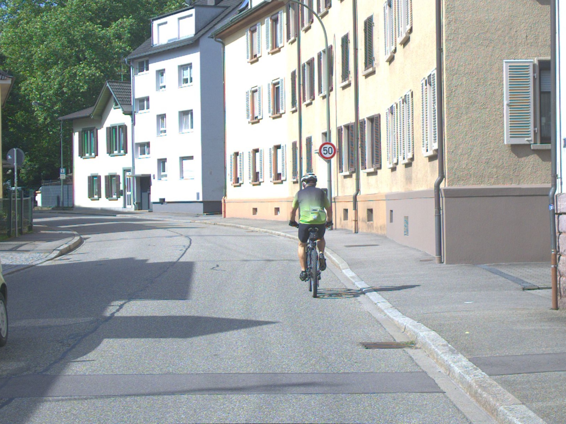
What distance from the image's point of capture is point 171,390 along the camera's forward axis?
9244 mm

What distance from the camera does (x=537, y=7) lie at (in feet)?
72.4

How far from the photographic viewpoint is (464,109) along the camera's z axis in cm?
2211

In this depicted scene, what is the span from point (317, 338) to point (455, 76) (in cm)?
1070

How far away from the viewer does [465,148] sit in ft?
72.5

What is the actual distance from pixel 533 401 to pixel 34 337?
6423 millimetres

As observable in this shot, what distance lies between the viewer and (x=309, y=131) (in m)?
48.4

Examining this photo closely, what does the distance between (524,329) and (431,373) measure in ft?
7.13

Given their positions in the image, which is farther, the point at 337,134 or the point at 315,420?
the point at 337,134

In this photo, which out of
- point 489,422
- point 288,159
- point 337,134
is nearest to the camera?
point 489,422

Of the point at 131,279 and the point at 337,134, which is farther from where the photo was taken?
the point at 337,134

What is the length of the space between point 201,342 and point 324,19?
33.4 metres

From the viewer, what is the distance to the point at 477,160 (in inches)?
872

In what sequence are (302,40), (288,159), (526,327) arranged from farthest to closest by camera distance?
(288,159) > (302,40) > (526,327)

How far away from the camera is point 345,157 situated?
40.1 metres

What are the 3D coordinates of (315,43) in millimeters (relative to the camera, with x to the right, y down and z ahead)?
(1257, -6456, 46605)

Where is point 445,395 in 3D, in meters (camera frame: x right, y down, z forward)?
(1.21, 1.37, 9.07)

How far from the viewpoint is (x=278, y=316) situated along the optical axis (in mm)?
14685

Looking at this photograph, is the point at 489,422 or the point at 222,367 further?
the point at 222,367

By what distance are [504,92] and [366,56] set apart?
597 inches

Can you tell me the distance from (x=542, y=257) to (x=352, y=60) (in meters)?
18.6

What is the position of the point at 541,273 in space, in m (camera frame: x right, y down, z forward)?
(4.30, 1.02, 20.20)

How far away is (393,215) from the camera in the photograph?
111 ft
